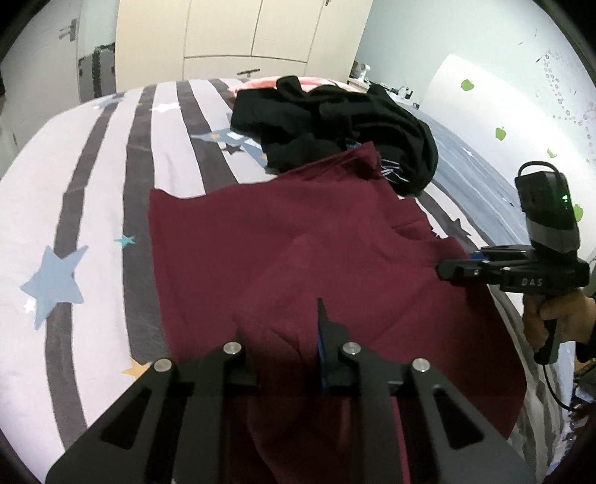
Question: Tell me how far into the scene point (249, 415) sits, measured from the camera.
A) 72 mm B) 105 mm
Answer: B

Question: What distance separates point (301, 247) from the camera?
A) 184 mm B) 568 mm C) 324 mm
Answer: A

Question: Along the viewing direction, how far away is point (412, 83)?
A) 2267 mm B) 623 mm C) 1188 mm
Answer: C

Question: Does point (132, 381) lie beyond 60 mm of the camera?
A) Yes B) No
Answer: A

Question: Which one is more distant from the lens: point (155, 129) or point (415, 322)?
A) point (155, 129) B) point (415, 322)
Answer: A

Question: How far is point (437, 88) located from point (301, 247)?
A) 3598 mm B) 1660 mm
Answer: B

